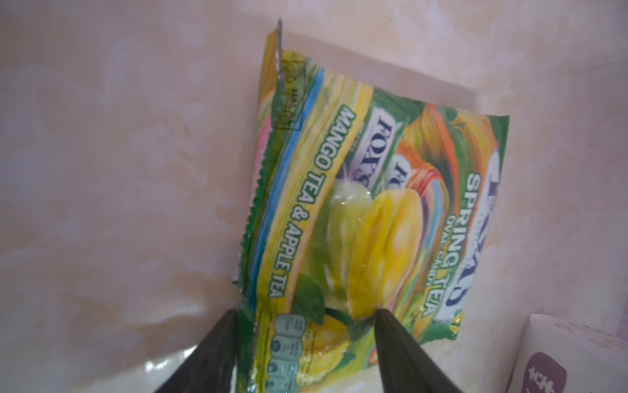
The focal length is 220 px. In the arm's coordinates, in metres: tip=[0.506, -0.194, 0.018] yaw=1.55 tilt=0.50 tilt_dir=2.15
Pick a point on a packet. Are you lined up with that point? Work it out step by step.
Packet: at (374, 187)
Going straight down, the gripper lands at: (304, 323)
Offset right in the image ≈ 0.019 m
Offset up in the image ≈ 0.056 m
Image right, in the arm's axes = (cos(yaw), sin(yaw)) = (cos(1.55), sin(1.55)) = (0.021, 1.000)
Image up, in the arm's axes = (-sin(yaw), cos(yaw)) = (-1.000, 0.021)
Move = offset right × image right + offset up × image up = 0.019 × (0.021, 1.000) + 0.056 × (-1.000, 0.021) = (-0.056, 0.020) m
New position = tip + move = (0.506, -0.194) + (-0.056, 0.020) = (0.450, -0.174) m
Distance to move = √((-0.056)² + 0.020²) = 0.059 m
Lined up (within 0.02 m)? 0.059 ≥ 0.02, so no
